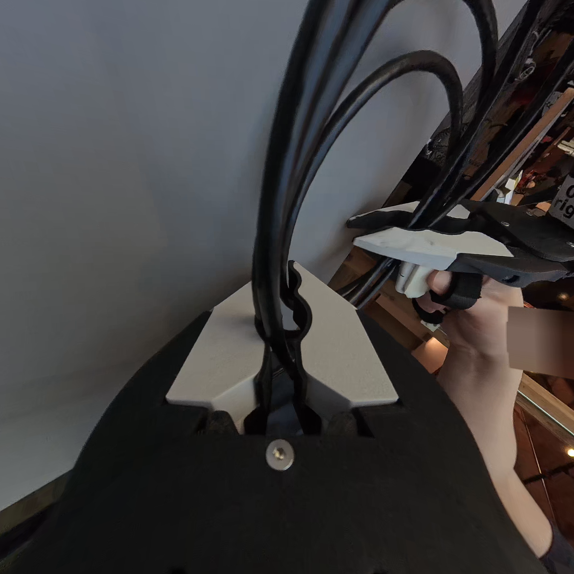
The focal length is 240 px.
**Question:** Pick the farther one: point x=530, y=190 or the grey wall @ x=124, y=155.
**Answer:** Point x=530, y=190 is more distant.

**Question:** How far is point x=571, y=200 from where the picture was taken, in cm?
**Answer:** Maybe 17.5 centimetres.

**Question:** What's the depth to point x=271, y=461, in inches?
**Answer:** Estimated at 2.0 inches.

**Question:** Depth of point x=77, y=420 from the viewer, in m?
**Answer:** Somewhere near 0.120 metres.

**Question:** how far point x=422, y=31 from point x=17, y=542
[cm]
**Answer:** It comes to 64.7 centimetres.

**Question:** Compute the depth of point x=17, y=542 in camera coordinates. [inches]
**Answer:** Estimated at 12.5 inches.

